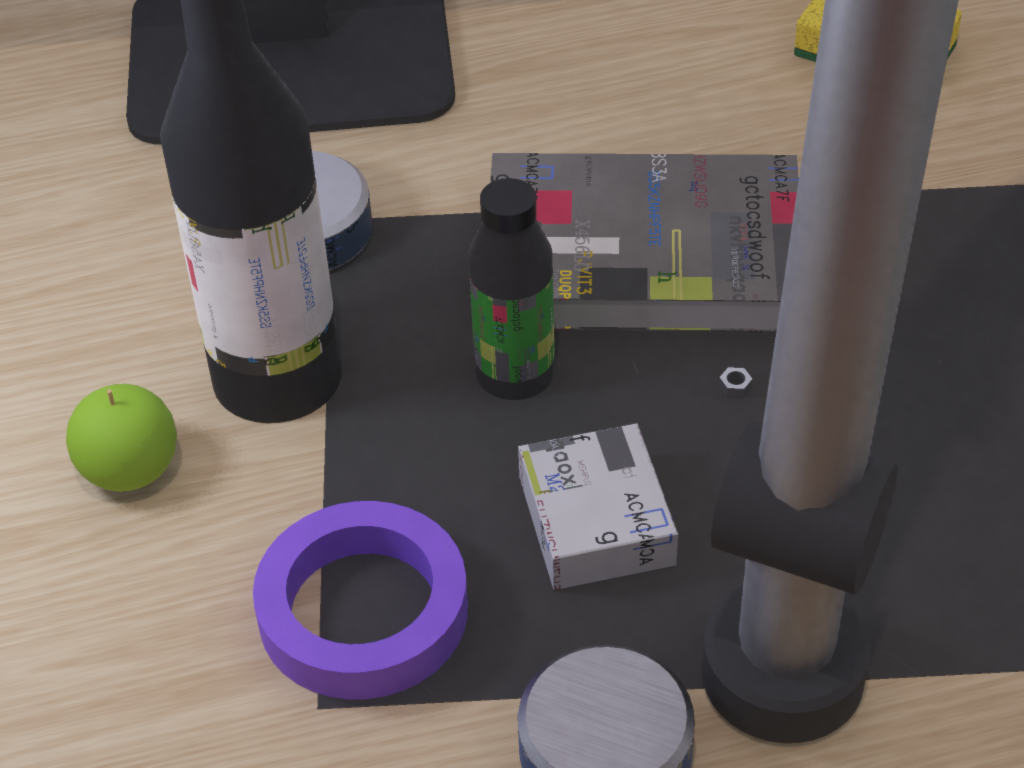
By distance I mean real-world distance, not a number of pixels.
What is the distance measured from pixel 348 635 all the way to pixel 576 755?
15.5cm

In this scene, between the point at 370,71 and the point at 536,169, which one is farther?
the point at 370,71

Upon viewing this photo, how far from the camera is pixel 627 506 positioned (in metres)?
1.014

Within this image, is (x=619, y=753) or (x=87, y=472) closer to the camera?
(x=619, y=753)

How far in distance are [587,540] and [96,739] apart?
0.879 ft

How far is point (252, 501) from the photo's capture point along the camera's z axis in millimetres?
1061

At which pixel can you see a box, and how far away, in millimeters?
(597, 506), 1015 millimeters

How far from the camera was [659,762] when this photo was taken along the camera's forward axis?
90.0 cm

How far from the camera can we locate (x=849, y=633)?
37.27 inches

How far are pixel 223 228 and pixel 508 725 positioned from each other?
292 mm

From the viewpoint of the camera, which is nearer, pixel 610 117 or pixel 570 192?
pixel 570 192

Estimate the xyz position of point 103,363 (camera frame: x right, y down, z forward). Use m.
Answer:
(-0.242, -0.012, 1.136)

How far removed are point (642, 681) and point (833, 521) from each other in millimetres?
148

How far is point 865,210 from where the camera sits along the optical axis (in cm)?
73.6

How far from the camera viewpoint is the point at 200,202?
98.0cm

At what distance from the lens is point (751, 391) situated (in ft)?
3.626

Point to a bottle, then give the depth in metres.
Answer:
(511, 293), 1.043 metres

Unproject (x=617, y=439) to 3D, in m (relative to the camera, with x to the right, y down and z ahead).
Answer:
(0.057, 0.030, 1.046)

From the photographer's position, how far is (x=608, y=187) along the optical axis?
118.9cm
